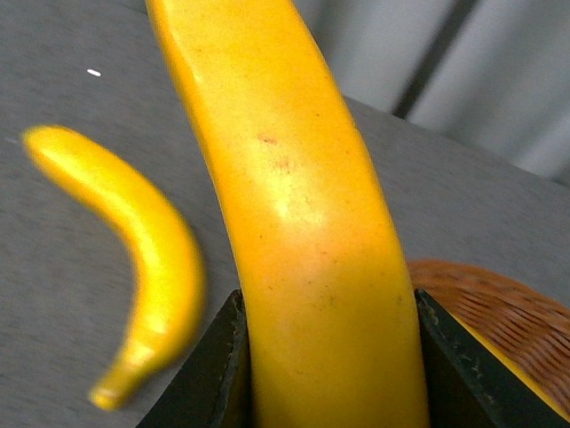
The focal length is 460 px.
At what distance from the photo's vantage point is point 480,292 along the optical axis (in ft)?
0.894

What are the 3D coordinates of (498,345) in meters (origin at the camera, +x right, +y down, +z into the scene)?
(0.131, 0.080, 0.283)

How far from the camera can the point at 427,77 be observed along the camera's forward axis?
0.410 metres

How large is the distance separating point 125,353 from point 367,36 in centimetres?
32.7

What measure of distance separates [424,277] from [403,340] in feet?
0.650

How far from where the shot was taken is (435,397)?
8.1 cm

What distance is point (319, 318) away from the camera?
2.97 inches

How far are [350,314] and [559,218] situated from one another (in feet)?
1.384

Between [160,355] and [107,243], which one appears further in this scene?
[107,243]

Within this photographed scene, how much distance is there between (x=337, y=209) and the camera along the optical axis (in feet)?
0.260

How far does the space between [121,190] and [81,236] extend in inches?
1.85

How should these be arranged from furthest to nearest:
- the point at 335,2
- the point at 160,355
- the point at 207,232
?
the point at 335,2 > the point at 207,232 > the point at 160,355

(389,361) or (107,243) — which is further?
(107,243)

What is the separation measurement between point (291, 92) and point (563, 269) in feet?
1.262

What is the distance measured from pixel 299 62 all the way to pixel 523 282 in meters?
0.344

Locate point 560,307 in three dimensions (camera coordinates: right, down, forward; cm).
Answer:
(16.2, 5.5, 27.2)

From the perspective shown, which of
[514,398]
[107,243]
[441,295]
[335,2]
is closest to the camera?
[514,398]

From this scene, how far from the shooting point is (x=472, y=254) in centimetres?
36.8

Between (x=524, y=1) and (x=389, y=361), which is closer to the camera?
(x=389, y=361)

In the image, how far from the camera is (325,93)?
0.289ft

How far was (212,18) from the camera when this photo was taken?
0.288ft

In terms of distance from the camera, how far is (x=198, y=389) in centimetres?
6.8

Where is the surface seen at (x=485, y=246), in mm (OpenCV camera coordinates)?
(164, 27, 377)
